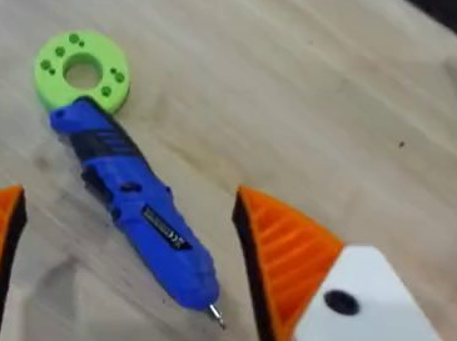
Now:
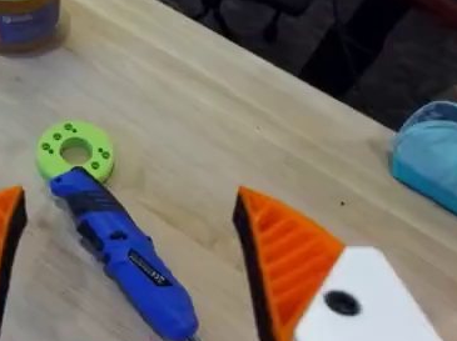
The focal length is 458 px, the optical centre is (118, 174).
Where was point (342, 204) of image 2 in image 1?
[401, 145]
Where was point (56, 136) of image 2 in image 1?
[59, 51]
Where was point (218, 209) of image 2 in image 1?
[252, 150]
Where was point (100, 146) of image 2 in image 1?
[113, 66]
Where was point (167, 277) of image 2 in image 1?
[186, 239]
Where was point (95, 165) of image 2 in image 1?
[106, 91]
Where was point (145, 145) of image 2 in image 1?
[169, 64]
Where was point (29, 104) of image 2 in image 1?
[26, 5]
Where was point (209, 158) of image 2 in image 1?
[247, 82]
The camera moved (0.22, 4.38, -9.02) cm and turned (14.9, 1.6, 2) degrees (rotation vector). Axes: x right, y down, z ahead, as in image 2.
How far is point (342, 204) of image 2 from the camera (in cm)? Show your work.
Match in image 1: (401, 145)
Lens distortion: small
With the camera's turn undone = (401, 145) rotated by (-14.9, -1.6, -2) degrees = (388, 255)
Disparity in y = 255 - 204 = 51 px
Pixels from centre = 255 - 174 = 81 px
Depth = (focal length * move down - pixels from centre * move ahead) / disparity = (458 * 4.38 - 81 * (-9.02)) / 51 = (2006.04 - (-730.62)) / 51 = 2736.66 / 51 = 53.7 cm
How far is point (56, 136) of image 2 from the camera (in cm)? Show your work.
Match in image 1: (59, 51)
Lens distortion: small
With the camera's turn undone = (59, 51) rotated by (-14.9, -1.6, -2) degrees = (46, 175)
Disparity in y = 175 - 136 = 39 px
Pixels from centre = 175 - 174 = 1 px
Depth = (focal length * move down - pixels from centre * move ahead) / disparity = (458 * 4.38 - 1 * (-9.02)) / 39 = (2006.04 - (-9.02)) / 39 = 2015.06 / 39 = 51.7 cm
